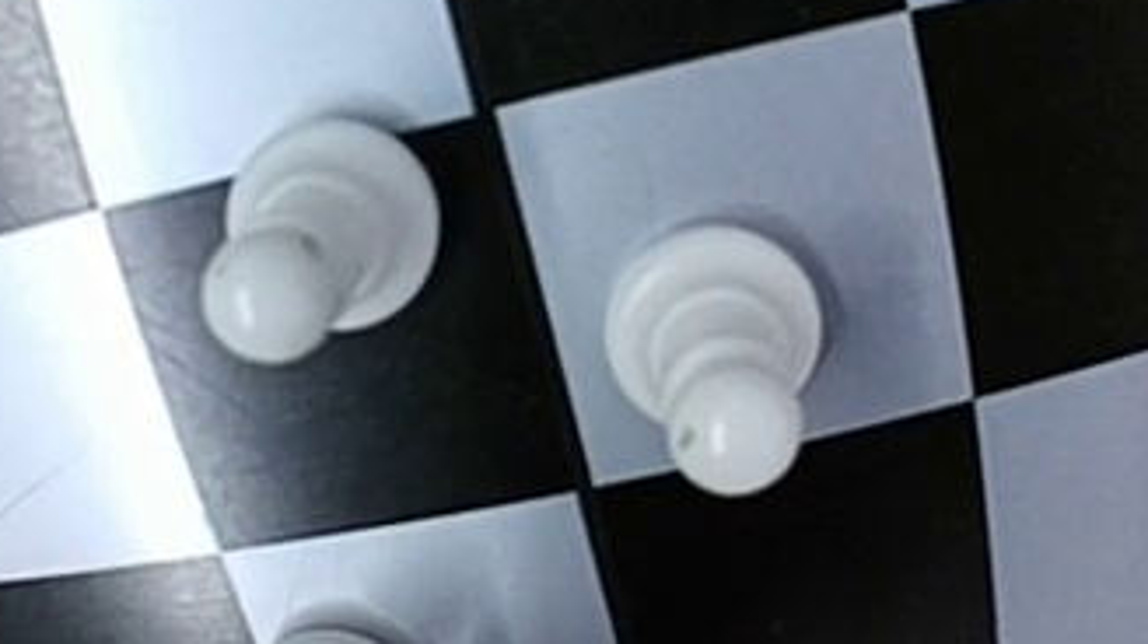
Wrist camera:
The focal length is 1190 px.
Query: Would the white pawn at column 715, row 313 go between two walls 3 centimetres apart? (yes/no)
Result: Yes.
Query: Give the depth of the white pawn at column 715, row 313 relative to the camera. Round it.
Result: Roughly 8 centimetres.
